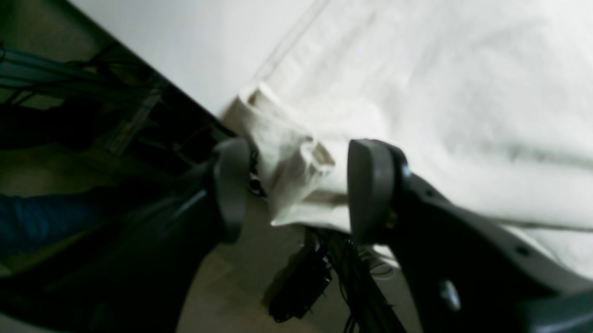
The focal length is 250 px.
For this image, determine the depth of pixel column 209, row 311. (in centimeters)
Estimated at 106.2 centimeters.
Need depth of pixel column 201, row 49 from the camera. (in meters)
Close to 0.182 meters.
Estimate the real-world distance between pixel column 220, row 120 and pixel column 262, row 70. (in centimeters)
I get 4.8 centimeters.
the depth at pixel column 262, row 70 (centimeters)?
Roughly 18.4 centimeters.
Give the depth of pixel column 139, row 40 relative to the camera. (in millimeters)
About 181 millimeters from the camera.
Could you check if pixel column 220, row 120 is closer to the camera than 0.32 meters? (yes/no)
Yes
